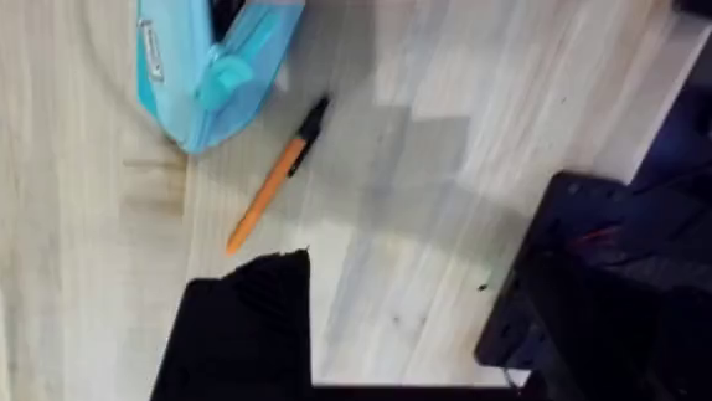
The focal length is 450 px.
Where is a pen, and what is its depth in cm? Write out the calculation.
Location: (288, 162)
Edge pixels: (227, 253), (328, 103)
Size in the image = sqrt((328 - 227)**2 + (253 - 103)**2) = 181 px
Real size ~ 14.3 cm
Distance from the camera = focal length * real size / size in the image = 450 * 14.3 / 181 = 35.6 cm
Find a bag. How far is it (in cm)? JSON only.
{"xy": [211, 47], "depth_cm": 21.2}
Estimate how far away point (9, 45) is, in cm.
29.2
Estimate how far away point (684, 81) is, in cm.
34.3
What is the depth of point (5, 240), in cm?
35.0
